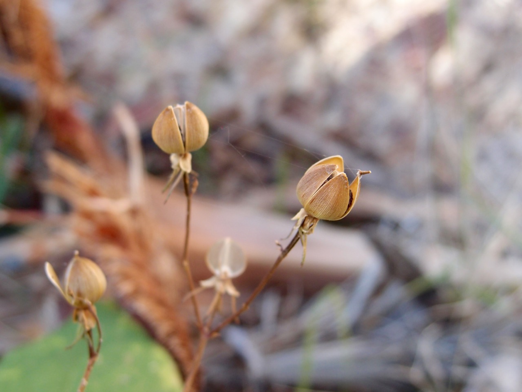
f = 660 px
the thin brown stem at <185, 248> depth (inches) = 3.2
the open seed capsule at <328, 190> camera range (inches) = 2.6
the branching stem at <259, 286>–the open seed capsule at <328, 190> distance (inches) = 0.6
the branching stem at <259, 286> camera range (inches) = 2.9
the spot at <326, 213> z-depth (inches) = 2.6
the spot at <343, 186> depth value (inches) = 2.6
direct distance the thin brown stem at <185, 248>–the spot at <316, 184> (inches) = 0.8
